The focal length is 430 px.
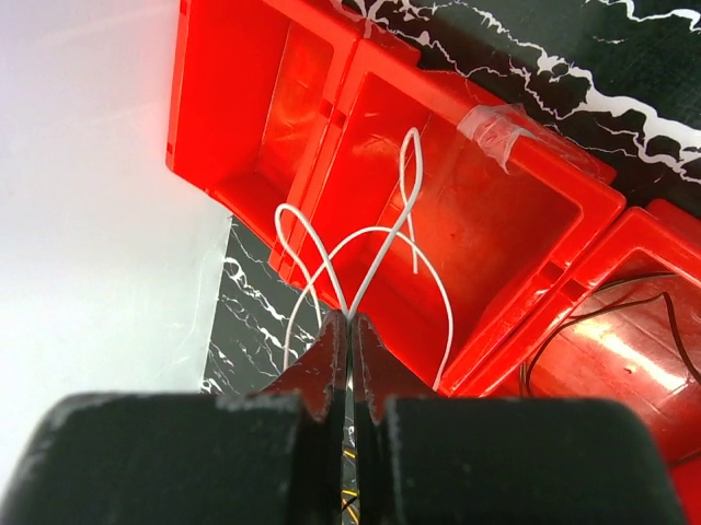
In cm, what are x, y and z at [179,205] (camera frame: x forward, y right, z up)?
(34.3, -14.1, 5.0)

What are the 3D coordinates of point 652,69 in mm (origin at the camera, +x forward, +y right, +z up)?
(182, 128, 85)

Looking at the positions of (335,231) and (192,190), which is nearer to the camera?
(335,231)

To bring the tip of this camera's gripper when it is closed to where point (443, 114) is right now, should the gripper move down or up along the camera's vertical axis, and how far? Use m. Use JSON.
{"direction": "up", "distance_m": 0.078}

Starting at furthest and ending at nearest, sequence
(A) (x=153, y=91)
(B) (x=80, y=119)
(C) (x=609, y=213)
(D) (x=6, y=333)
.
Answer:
(D) (x=6, y=333), (A) (x=153, y=91), (B) (x=80, y=119), (C) (x=609, y=213)

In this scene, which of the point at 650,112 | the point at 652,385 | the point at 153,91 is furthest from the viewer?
the point at 153,91

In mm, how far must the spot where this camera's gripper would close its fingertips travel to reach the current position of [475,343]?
72

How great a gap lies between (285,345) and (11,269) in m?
0.226

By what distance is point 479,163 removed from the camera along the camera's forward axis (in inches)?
9.39

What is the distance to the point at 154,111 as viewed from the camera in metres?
0.274

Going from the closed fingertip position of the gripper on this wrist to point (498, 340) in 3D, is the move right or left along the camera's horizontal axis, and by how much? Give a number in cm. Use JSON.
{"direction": "right", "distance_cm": 6.3}

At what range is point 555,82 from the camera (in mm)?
205

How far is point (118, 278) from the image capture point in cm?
34.0

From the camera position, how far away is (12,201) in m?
0.241

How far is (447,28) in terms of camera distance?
0.228 meters

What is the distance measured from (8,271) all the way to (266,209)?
16.9cm

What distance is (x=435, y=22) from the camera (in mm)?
230

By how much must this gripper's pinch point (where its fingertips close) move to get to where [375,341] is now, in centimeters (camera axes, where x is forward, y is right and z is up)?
(-3.5, 0.7, 0.0)

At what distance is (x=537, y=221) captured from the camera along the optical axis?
231 millimetres

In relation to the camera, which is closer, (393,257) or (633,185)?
(633,185)

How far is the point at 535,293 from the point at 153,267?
31.3cm

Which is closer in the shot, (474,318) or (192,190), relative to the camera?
(474,318)

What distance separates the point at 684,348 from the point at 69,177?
1.150 feet

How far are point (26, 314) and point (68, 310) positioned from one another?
29 millimetres

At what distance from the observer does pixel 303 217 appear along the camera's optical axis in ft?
0.738

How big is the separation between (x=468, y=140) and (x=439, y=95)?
3.27 inches

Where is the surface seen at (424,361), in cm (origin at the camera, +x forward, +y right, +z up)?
(27.1, 4.4, -6.0)
